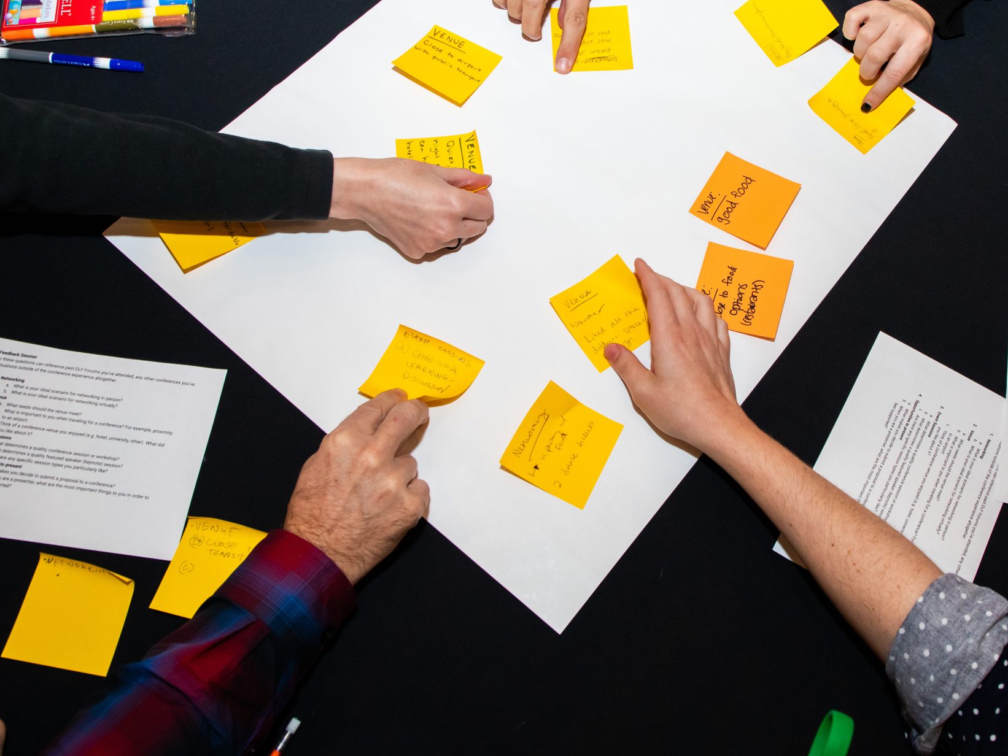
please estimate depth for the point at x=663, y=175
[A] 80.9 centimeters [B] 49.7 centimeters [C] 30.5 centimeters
A
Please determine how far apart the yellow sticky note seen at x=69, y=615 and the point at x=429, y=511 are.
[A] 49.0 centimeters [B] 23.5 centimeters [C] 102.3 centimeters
B
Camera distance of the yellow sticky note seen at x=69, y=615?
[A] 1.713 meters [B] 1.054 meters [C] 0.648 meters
C
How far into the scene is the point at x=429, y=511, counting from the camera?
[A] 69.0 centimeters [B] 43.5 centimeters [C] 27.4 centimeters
A
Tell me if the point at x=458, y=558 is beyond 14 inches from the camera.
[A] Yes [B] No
A
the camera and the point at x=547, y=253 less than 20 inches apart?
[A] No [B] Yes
A
